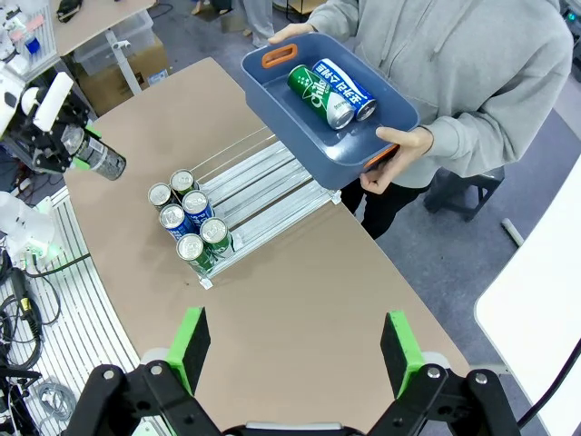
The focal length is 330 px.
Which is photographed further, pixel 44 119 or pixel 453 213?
pixel 453 213

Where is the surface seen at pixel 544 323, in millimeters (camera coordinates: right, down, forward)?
(702, 269, 674)

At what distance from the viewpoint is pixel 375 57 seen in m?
0.602

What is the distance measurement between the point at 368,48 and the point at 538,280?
0.759m

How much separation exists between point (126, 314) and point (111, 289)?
2.99 inches

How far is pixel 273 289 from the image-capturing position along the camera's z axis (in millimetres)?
704

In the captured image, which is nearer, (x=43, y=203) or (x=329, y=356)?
(x=329, y=356)

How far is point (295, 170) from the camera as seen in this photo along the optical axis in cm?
80.5

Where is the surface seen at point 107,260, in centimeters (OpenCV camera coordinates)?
(-45.1, 8.5, 72.0)

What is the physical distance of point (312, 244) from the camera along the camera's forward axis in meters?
0.742

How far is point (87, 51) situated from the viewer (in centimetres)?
144.3

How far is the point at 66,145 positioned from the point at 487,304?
952 millimetres

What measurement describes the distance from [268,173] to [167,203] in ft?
0.881

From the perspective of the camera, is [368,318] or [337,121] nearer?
[337,121]

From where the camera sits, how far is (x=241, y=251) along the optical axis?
2.381ft

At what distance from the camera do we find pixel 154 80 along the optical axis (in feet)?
6.308

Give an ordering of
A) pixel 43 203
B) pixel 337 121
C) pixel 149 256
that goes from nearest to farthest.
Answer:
1. pixel 337 121
2. pixel 149 256
3. pixel 43 203

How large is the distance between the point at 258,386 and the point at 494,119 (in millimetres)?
714

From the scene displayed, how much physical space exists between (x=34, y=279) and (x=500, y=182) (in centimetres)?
200.1

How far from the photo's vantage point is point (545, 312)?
2.251 feet

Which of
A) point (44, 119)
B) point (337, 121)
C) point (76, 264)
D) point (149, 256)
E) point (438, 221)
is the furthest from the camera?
point (438, 221)

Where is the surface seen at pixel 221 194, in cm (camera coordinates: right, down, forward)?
(-16.4, -7.6, 77.8)

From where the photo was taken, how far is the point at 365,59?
0.625 meters
